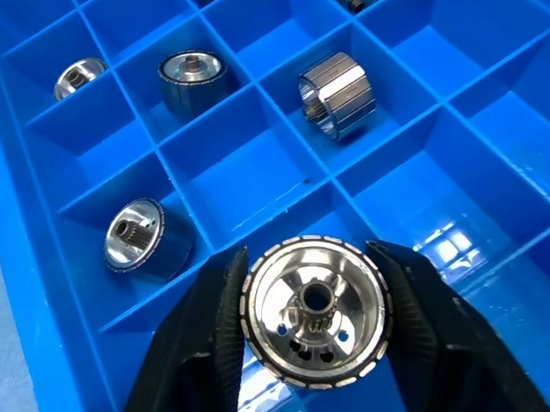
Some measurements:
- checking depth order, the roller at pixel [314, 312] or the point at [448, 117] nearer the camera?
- The roller at pixel [314, 312] is closer.
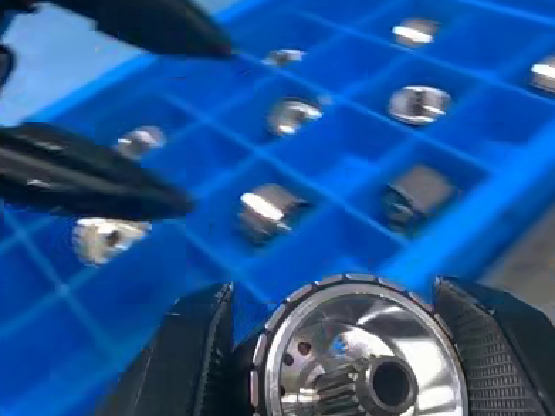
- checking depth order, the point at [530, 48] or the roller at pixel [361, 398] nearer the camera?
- The roller at pixel [361, 398] is closer.
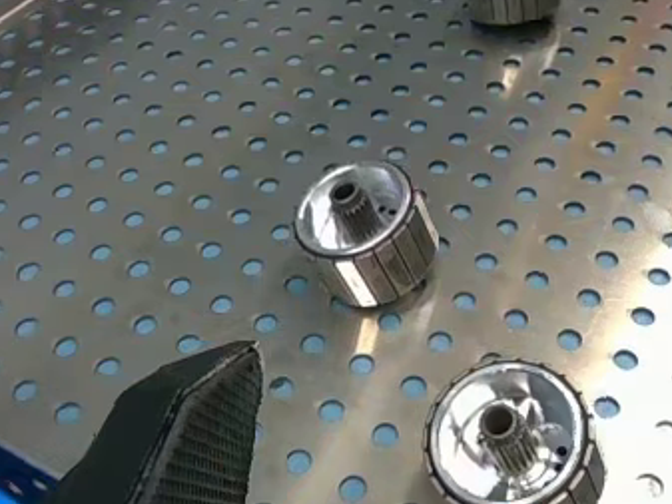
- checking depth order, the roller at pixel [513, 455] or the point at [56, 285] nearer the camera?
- The roller at pixel [513, 455] is closer.
